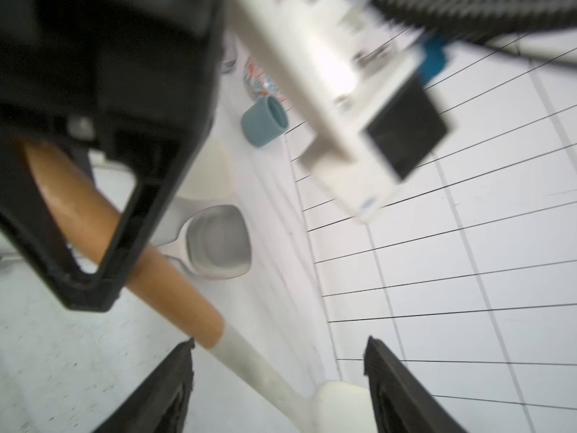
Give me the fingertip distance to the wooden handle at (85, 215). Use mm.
84 mm

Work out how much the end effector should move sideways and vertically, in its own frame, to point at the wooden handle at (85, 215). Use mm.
65 mm left, 52 mm up

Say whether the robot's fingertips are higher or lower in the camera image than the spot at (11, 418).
higher

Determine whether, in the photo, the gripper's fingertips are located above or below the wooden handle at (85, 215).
below

